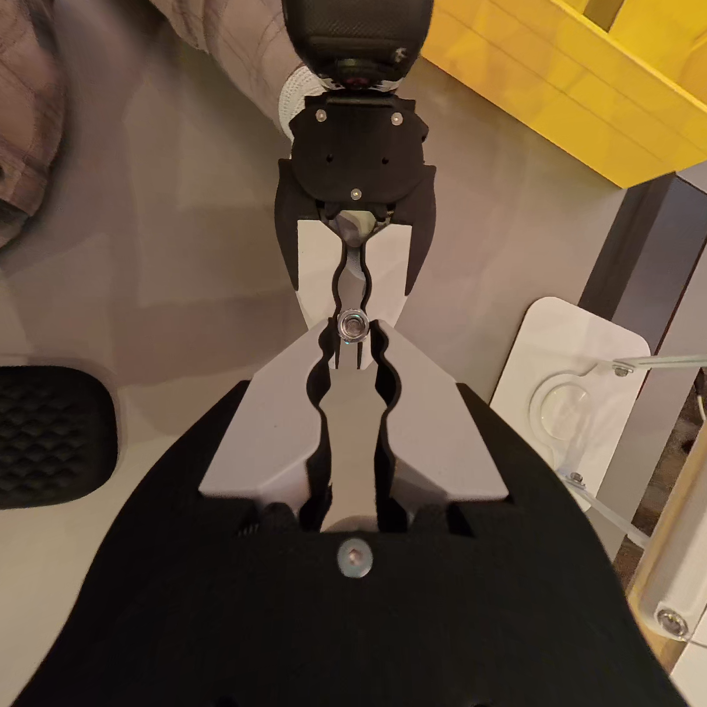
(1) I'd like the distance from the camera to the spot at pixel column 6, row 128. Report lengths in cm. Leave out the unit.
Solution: 20.4
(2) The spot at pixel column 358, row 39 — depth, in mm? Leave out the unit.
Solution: 89
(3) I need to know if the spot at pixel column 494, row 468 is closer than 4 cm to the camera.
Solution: No.
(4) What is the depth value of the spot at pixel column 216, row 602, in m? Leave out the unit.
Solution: 0.044
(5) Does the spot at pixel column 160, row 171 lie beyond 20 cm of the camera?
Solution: Yes.
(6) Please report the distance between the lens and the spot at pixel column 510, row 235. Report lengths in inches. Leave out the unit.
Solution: 12.6
